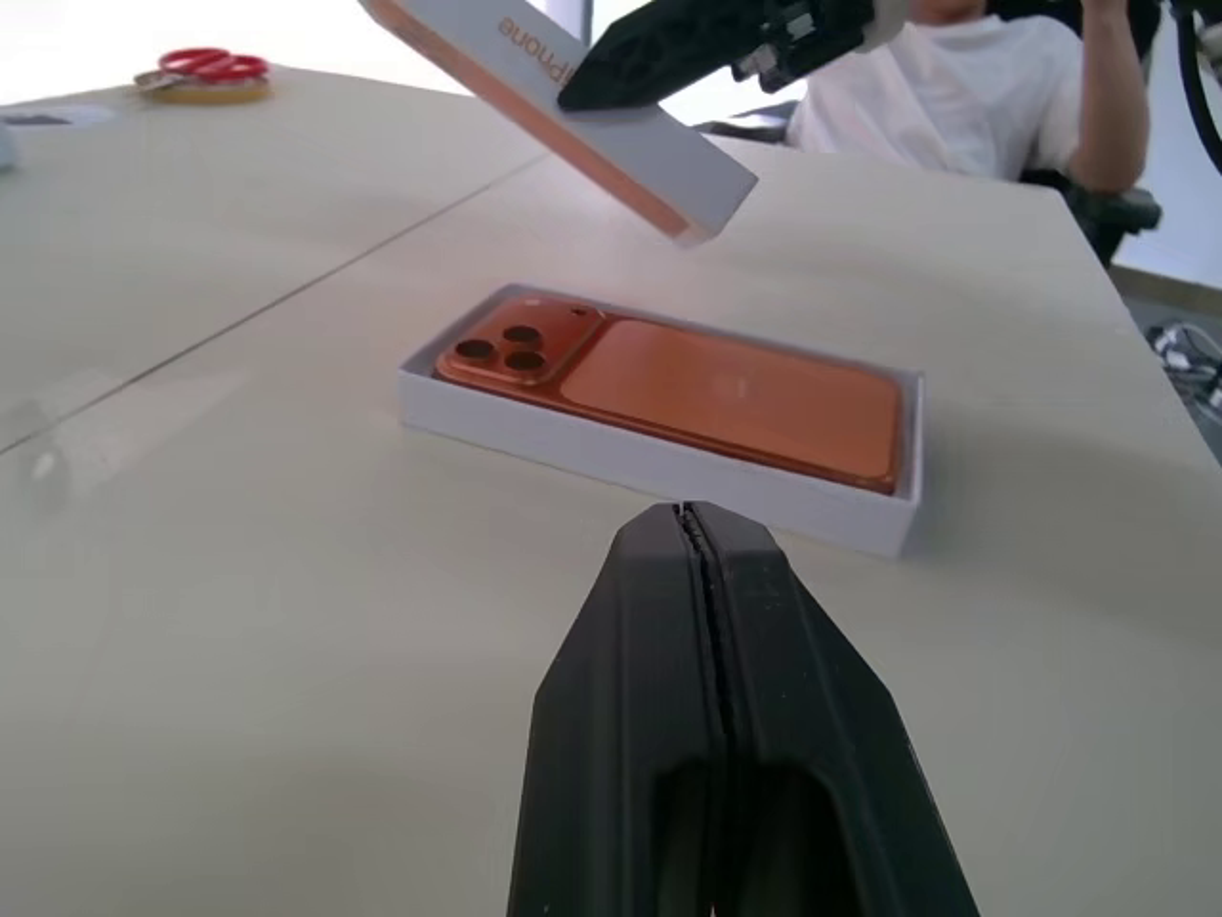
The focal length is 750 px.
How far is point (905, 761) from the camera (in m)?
0.06
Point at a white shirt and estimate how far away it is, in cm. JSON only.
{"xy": [978, 96], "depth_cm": 90.5}
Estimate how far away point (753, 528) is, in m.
0.08
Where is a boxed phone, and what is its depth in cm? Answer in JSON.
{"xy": [503, 48], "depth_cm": 24.7}
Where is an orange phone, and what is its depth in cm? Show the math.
Position in the image: (707, 390)
Edges: (463, 331), (899, 437)
Size in the image = √((899 − 463)² + (437 − 331)²) = 449 px
Physical size ≈ 16.0 cm
Distance = focal length × physical size / size in the image = 750 × 16.0 / 449 = 26.7 cm
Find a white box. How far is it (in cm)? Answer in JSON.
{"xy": [837, 514], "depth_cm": 23.1}
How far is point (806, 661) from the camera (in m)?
0.07
